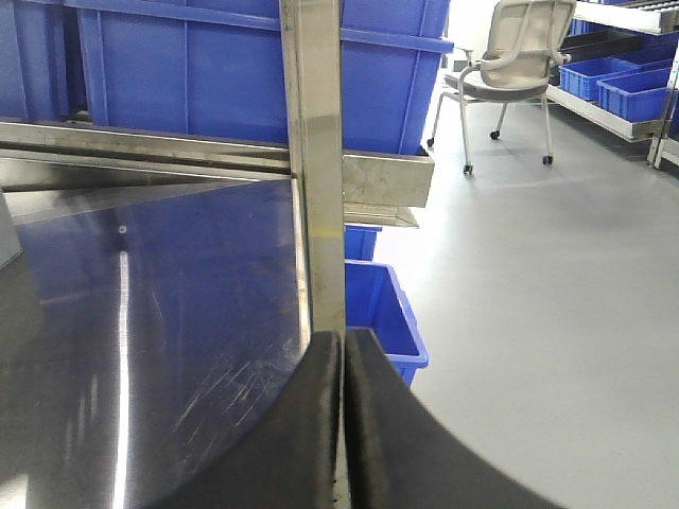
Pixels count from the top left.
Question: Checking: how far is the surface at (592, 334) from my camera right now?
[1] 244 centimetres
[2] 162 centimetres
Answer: 2

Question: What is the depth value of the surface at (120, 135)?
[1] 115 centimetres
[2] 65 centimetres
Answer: 2

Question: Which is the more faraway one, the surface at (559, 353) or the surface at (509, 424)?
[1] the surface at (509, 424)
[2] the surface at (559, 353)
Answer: 2

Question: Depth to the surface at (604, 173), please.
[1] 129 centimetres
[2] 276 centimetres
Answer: 2

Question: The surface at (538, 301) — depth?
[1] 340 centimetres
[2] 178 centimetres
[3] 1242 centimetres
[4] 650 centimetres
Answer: 2

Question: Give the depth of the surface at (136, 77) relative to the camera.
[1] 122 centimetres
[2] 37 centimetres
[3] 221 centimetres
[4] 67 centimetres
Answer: 4

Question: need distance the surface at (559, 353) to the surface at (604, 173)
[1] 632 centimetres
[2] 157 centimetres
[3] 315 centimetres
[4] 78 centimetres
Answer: 2

